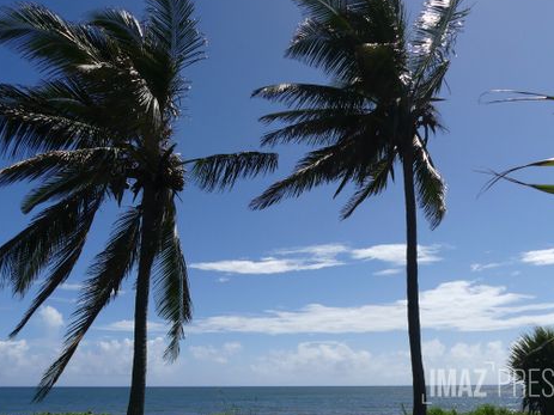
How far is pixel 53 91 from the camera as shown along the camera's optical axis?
12.8 meters

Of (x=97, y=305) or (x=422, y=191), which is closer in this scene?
(x=97, y=305)

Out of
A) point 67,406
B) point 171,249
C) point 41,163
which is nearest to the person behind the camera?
point 41,163

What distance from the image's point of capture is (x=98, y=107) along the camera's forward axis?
12.5 metres

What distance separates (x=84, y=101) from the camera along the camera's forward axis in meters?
13.0

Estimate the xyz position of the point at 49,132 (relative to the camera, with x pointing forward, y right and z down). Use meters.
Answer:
(12.80, -4.33, -1.44)

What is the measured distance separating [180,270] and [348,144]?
4869 mm

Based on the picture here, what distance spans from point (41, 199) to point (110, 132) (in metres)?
1.81

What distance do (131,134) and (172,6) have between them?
285 centimetres

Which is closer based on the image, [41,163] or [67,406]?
[41,163]

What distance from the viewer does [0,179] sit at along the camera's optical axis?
11874mm

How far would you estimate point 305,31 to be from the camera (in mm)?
16045

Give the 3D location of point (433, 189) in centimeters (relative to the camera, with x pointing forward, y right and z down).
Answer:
(1680, 384, -44)

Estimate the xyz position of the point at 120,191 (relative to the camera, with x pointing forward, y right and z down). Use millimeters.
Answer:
(13714, -3185, -317)

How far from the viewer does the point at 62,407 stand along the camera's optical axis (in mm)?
73640

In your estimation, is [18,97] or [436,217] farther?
[436,217]

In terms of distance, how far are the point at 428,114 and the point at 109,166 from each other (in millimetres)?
7540

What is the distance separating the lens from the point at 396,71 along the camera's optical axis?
14.7 metres

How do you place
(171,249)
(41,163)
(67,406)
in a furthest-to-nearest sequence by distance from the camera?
(67,406), (171,249), (41,163)

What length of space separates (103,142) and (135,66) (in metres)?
1.63

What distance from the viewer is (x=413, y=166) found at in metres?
16.2

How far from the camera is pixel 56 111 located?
41.6ft

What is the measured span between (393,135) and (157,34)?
556 centimetres
